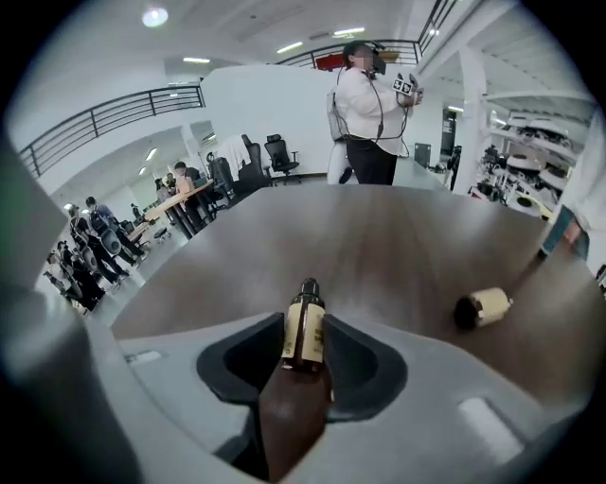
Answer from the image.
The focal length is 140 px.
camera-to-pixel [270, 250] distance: 0.21 m
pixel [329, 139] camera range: 2.64 m
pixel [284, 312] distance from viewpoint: 0.13 m
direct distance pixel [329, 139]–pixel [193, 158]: 3.30 m
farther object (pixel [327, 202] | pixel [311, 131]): Pixel [311, 131]
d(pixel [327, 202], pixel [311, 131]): 3.28 m
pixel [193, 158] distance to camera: 2.72 m
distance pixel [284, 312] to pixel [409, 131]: 5.93 m
